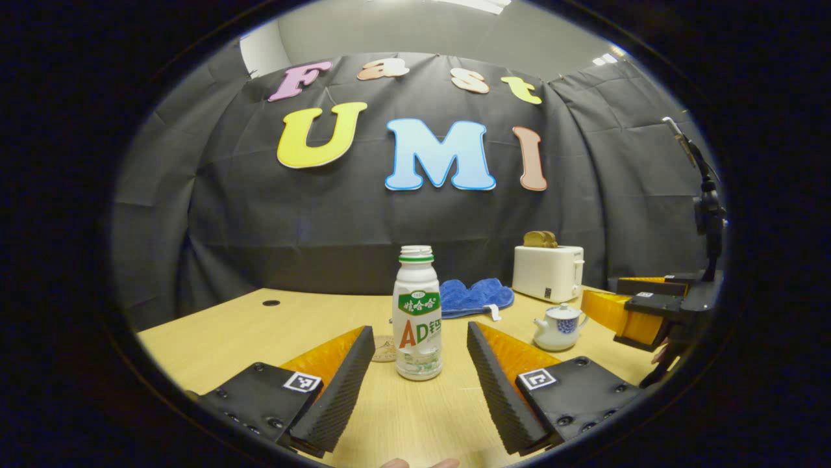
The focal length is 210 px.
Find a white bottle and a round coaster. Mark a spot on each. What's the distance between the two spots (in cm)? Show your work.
White bottle: pixel (417, 301), depth ≈ 21.3 cm
Round coaster: pixel (385, 348), depth ≈ 30.4 cm
Gap across the image ≈ 14.7 cm
Depth gap = 30.4 - 21.3 = 9.1 cm
Total distance = √(gap across the image² + depth gap²) = √(14.7² + 9.1²) = 17.3 cm
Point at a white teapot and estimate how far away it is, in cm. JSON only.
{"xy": [555, 337], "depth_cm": 23.6}
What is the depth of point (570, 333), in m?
0.227
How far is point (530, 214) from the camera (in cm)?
66.9
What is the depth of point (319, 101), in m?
0.616
